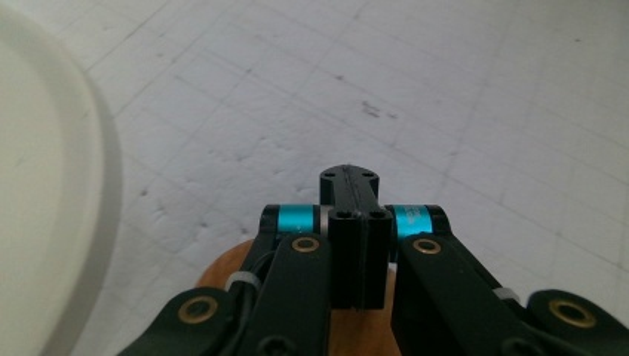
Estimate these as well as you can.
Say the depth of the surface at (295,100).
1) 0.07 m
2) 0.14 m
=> 2
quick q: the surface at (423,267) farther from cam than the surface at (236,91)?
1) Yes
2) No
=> 2
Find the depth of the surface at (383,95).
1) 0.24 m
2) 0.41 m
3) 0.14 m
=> 3
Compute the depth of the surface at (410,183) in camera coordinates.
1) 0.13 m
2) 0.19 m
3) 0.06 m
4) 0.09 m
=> 1
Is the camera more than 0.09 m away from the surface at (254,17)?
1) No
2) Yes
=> 2
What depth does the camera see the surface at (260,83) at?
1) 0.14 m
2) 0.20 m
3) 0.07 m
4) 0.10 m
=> 1
